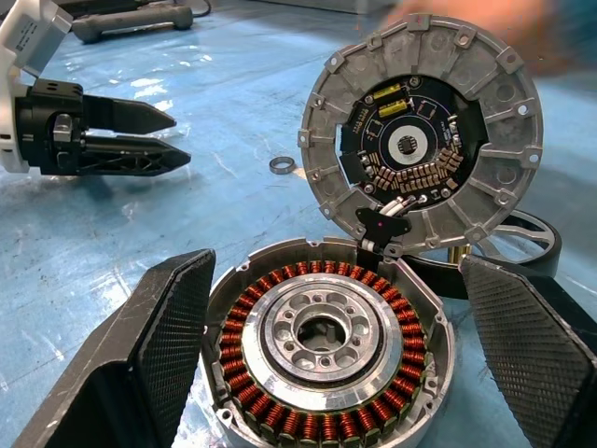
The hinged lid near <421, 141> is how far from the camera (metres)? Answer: 0.147 metres or so.
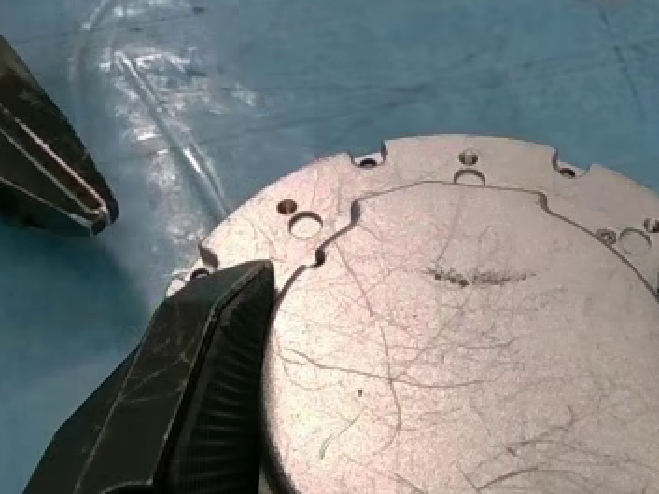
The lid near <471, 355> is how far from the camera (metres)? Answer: 0.088 metres or so.
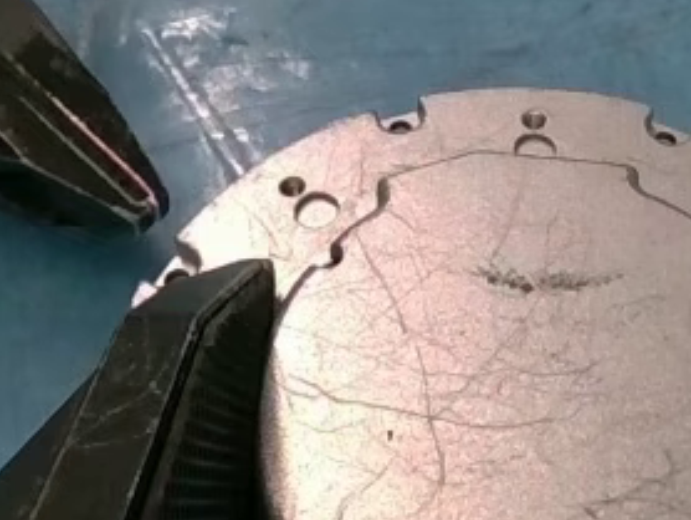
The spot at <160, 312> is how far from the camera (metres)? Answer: 0.088 metres or so.
